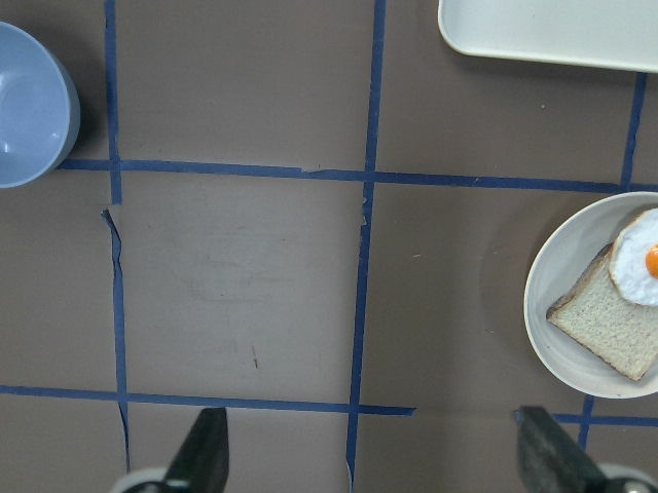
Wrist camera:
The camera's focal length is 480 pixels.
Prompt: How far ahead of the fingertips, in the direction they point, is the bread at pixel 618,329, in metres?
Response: 0.290 metres

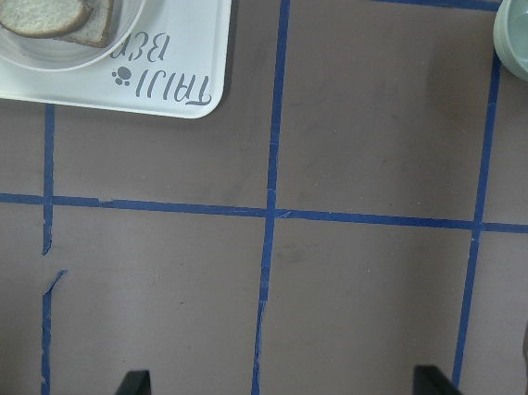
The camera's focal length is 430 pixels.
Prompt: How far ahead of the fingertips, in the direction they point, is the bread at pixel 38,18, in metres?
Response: 0.279 metres

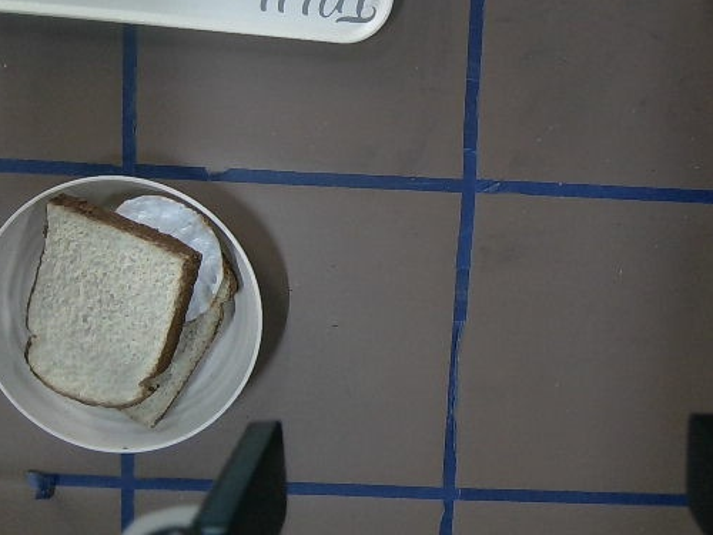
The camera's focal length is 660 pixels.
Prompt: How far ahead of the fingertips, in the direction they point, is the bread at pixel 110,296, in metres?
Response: 0.280 metres

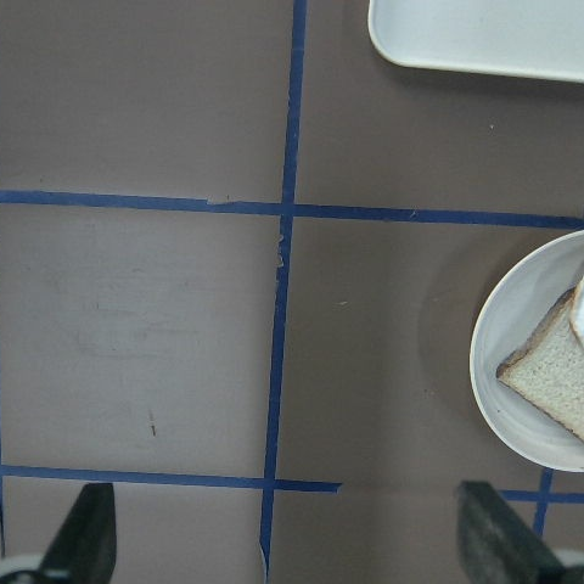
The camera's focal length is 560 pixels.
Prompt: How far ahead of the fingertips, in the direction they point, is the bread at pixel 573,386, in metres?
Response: 0.290 metres

